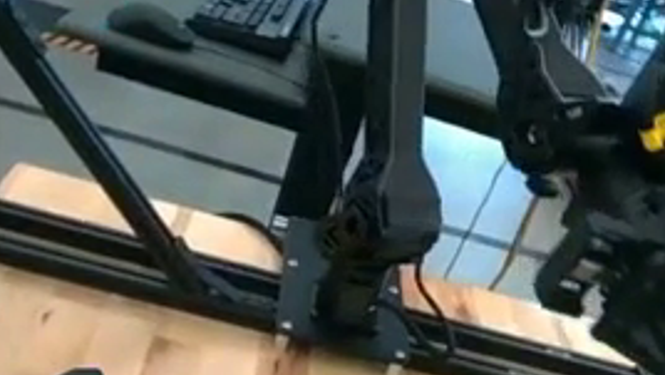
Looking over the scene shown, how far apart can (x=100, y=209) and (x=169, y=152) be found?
82.72 inches

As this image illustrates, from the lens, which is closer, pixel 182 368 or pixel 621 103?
pixel 621 103

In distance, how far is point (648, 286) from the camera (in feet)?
1.285

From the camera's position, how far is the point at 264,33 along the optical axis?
1.187m

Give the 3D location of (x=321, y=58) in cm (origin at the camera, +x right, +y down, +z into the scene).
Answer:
(-1.5, -16.7, 108.0)

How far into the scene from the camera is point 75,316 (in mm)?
671

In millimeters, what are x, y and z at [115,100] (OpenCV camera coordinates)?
(-838, -329, 3131)

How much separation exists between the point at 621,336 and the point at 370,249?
0.307 metres

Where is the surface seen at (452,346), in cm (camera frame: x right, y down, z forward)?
(11.6, 15.4, 77.0)

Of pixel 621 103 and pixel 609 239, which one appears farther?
pixel 621 103

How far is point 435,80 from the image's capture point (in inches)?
42.44

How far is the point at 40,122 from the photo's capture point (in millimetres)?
2700

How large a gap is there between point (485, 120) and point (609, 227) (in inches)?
28.36

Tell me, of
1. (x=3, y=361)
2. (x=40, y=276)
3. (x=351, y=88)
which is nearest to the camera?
(x=3, y=361)

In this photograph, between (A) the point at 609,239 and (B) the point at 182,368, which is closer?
(A) the point at 609,239

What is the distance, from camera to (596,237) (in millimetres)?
392

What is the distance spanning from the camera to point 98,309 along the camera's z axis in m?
0.686

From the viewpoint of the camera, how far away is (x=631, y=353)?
0.398 m

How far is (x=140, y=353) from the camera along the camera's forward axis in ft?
2.144

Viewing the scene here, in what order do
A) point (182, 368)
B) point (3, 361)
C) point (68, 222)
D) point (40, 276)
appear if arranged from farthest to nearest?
1. point (68, 222)
2. point (40, 276)
3. point (182, 368)
4. point (3, 361)

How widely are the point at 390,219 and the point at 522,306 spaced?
0.316 metres

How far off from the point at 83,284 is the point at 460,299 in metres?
0.407

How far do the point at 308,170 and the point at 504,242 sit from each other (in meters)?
2.109
